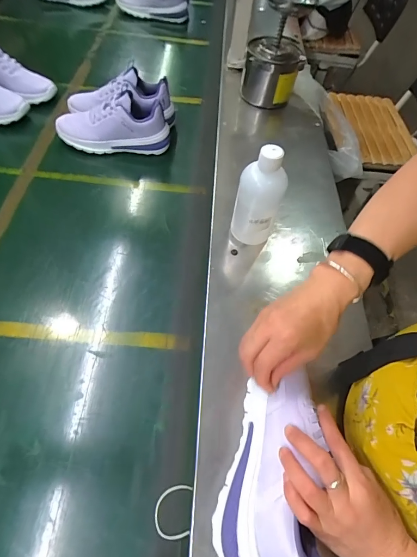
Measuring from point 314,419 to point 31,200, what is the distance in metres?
0.662

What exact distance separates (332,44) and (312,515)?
2121mm

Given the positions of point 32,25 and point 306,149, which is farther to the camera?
point 32,25

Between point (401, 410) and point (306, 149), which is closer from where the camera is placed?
point (401, 410)

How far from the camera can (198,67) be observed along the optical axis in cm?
106.2

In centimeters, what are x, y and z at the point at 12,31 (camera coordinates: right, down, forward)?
(-73.6, -92.6, 123.2)

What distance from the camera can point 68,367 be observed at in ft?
1.609

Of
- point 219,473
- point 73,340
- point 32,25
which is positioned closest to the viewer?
point 219,473

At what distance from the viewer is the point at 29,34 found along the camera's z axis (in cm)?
122.7

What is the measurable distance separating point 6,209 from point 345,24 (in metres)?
1.950

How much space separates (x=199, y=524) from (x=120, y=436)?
144mm

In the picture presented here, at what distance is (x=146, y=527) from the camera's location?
0.392 metres

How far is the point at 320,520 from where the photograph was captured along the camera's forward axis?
0.987 ft

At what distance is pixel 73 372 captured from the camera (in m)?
0.486

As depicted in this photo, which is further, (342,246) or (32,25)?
(32,25)

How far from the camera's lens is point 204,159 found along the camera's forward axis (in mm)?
840

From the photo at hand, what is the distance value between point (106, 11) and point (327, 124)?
926 millimetres

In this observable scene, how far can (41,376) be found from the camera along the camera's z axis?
48.2 centimetres

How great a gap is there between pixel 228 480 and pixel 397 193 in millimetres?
356

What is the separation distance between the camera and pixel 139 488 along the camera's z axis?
41.4 cm

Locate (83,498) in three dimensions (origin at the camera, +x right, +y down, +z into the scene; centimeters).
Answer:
(-15.3, 26.9, 40.2)

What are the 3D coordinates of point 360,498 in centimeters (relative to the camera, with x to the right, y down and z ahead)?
(13.7, 20.0, 29.8)

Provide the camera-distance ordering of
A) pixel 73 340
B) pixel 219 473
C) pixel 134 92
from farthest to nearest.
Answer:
pixel 134 92 > pixel 73 340 > pixel 219 473
